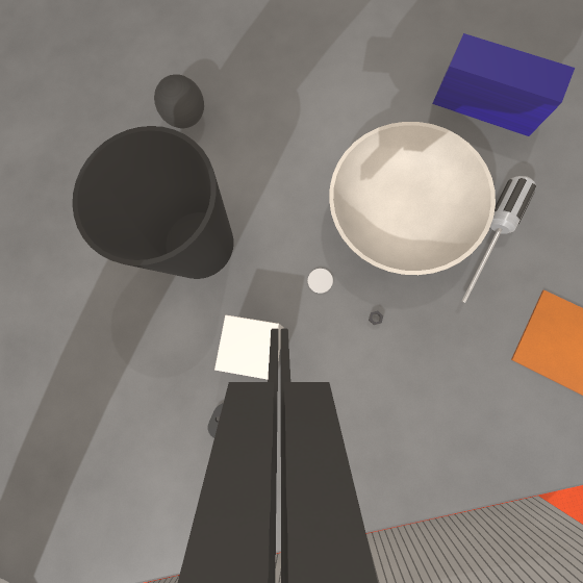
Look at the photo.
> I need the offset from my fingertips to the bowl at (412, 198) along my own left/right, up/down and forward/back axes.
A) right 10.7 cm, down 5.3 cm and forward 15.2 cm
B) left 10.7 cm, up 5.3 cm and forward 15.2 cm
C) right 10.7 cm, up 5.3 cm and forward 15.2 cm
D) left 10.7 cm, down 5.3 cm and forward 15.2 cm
C
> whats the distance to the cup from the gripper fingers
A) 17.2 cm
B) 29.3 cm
A
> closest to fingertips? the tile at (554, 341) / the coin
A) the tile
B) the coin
B
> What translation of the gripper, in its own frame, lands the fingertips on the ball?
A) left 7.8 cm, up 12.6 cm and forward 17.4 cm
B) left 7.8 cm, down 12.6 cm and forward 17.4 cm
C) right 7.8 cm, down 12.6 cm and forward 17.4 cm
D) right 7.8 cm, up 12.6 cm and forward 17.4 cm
A
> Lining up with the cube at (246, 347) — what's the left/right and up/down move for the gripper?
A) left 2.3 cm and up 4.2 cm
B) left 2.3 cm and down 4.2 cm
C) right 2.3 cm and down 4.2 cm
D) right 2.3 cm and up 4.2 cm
B
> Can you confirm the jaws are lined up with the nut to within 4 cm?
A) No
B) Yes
A
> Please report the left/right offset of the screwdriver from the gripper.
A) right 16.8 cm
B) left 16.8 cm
A
